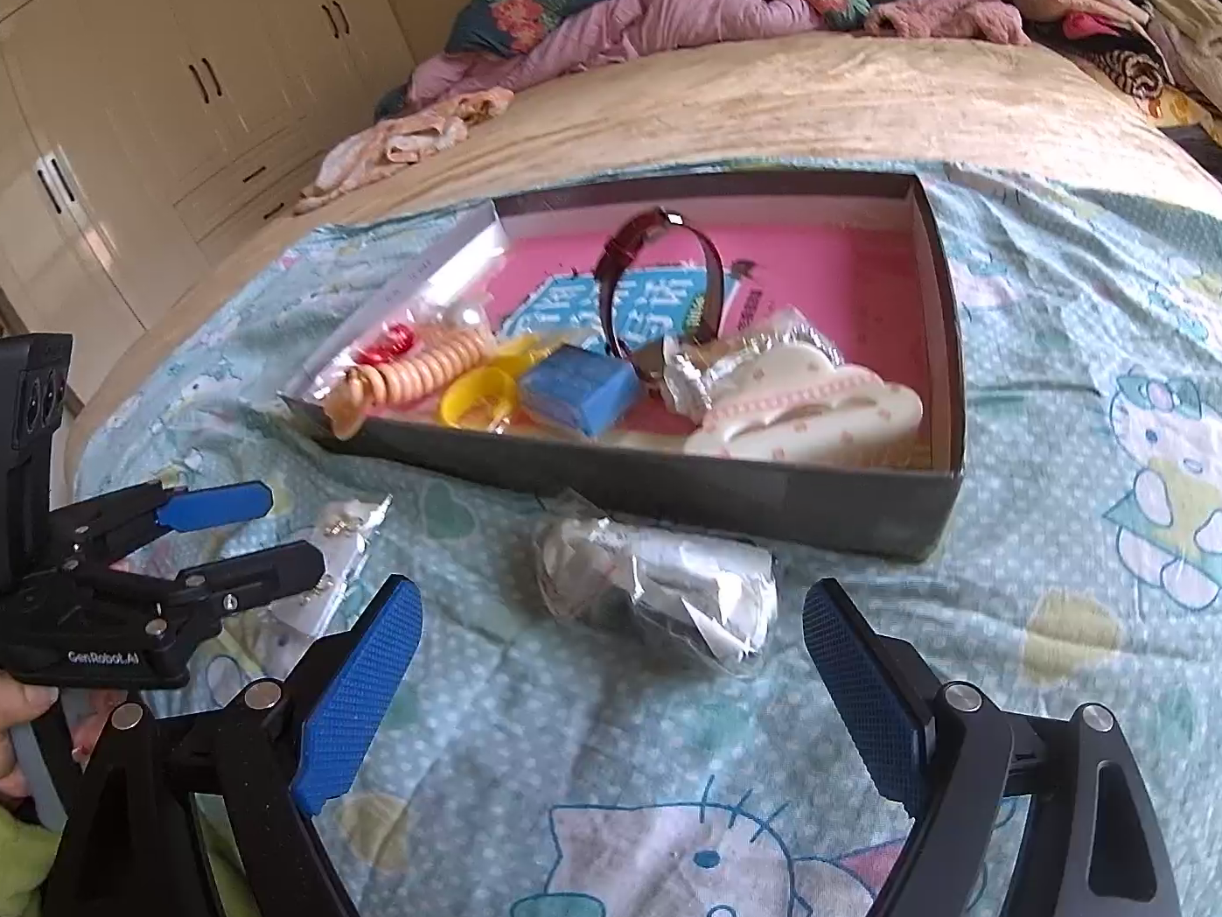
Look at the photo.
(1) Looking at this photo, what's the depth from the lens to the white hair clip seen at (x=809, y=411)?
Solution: The camera is 15.7 cm from the white hair clip seen at (x=809, y=411).
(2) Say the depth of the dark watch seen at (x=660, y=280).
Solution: Estimated at 28.0 cm.
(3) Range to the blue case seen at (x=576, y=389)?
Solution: Maybe 19.7 cm.
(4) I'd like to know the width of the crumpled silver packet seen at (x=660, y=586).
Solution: I'd put it at 3.1 cm.
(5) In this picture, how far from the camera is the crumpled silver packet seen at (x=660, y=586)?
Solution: Somewhere near 14.2 cm.
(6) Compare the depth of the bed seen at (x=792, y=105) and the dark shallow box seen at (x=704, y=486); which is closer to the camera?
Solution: The dark shallow box is in front.
